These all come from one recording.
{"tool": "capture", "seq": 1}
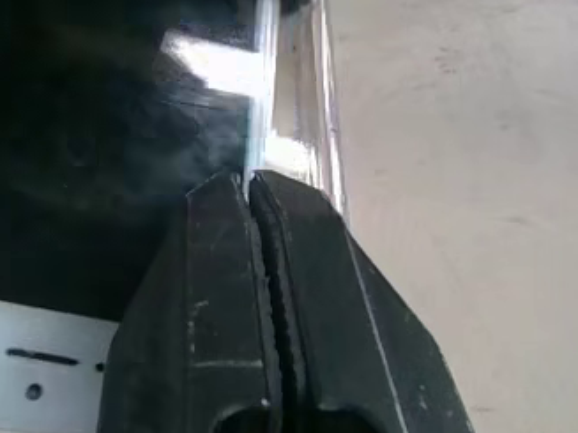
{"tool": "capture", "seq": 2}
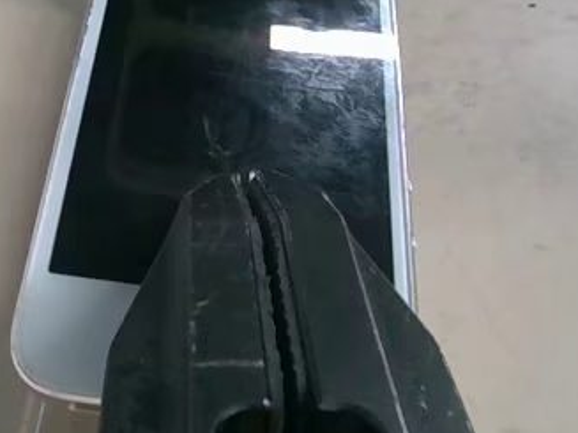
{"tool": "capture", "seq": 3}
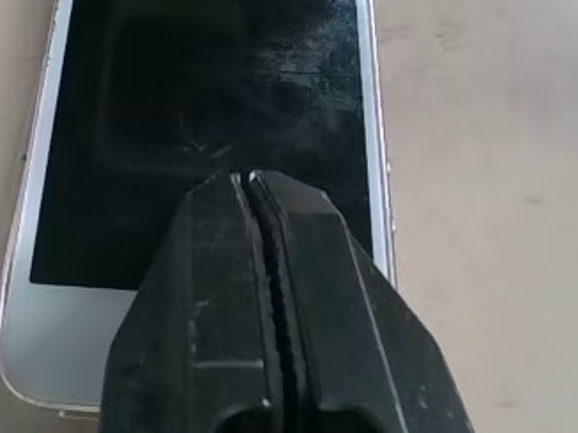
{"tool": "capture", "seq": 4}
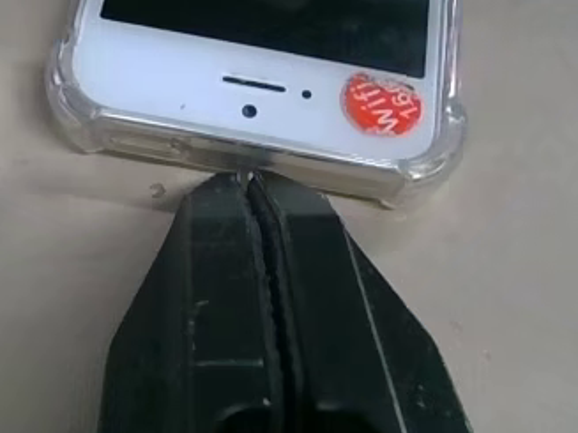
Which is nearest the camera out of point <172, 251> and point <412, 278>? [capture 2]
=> point <172, 251>
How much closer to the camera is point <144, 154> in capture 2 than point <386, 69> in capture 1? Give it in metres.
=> 0.037
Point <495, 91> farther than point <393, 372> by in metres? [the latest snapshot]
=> 0.057
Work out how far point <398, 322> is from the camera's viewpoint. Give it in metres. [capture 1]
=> 0.069
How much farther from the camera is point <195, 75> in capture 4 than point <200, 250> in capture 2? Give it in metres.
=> 0.031
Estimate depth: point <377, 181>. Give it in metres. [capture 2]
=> 0.115
